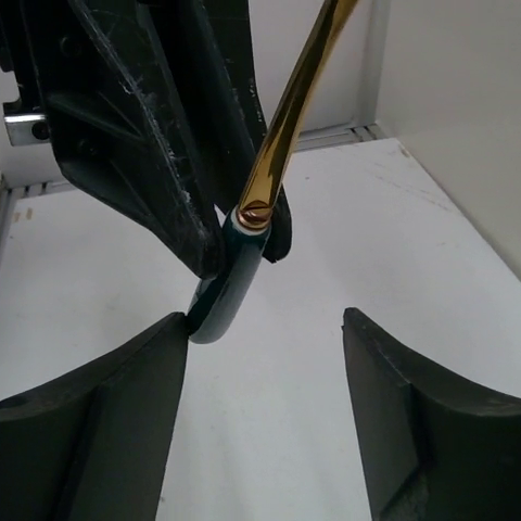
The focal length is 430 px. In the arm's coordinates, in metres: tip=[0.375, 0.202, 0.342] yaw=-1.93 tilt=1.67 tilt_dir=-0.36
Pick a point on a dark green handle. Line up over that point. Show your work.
Dark green handle: pixel (219, 295)
Going straight down, the gripper lands at: (266, 319)
Offset right in the picture ≈ -0.013 m
Offset up in the picture ≈ -0.014 m (as if seen from straight overhead; perspective puts the point's pixel above the landing spot)
Picture right, in the arm's axes = (cos(yaw), sin(yaw)) = (cos(-1.93), sin(-1.93)) = (-0.352, -0.936)
Picture up, in the arm's axes = (-sin(yaw), cos(yaw)) = (0.936, -0.352)
Move = offset right · picture right + offset up · picture up = -0.013 · (-0.352, -0.936) + (-0.014) · (0.936, -0.352) = (-0.009, 0.017) m
New position = tip + move = (0.375, 0.202) + (-0.009, 0.017) = (0.366, 0.219) m
Distance to move = √((-0.009)² + 0.017²) = 0.019 m
Already lined up (within 0.02 m)? 0.019 < 0.02, so yes
